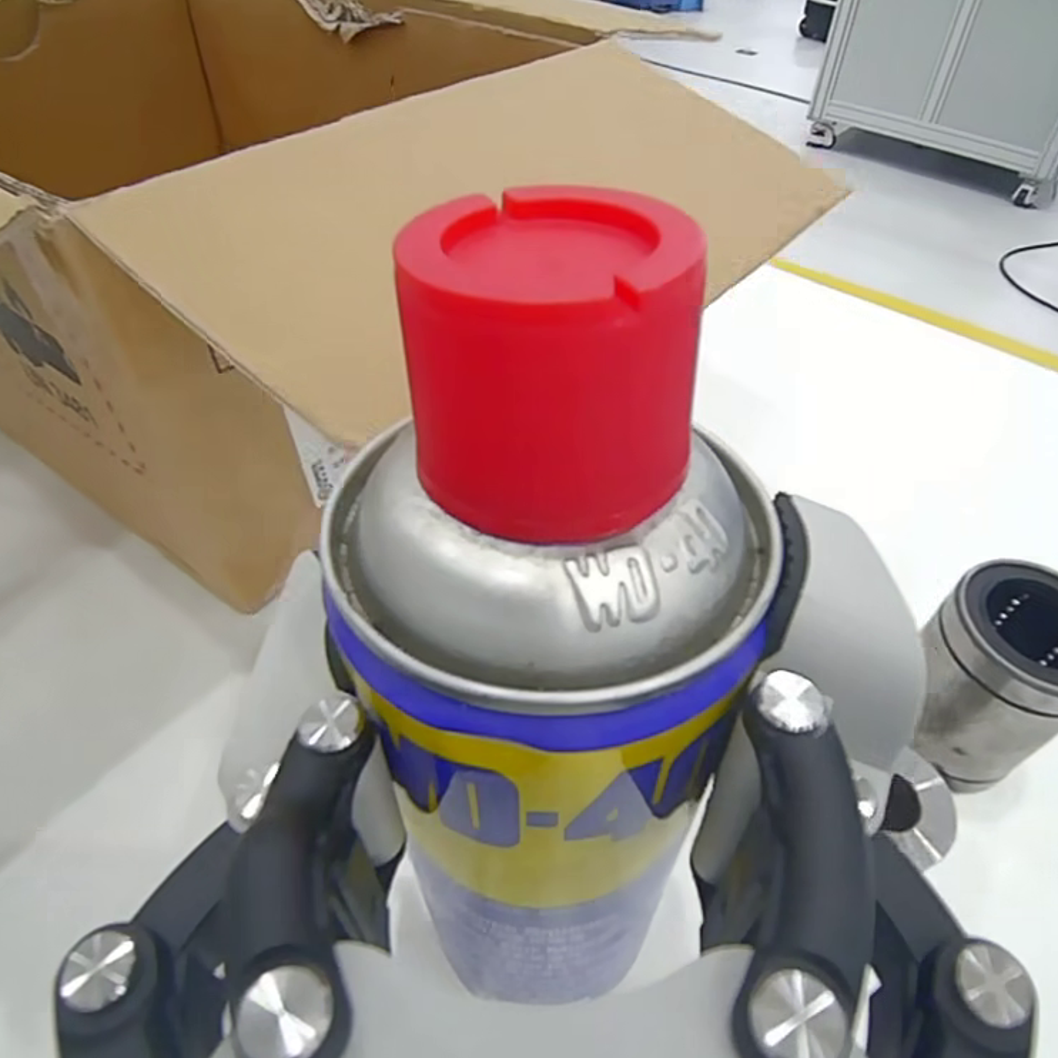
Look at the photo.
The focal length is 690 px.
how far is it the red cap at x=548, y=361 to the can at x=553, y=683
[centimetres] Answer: It's about 3.5 cm.
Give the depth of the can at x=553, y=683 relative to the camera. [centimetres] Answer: It's about 7.7 cm away.
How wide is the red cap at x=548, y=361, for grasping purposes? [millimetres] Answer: Roughly 30 mm.
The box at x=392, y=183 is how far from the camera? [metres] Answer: About 0.182 m from the camera.
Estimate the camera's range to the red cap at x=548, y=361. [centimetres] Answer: 6.4 cm or so.
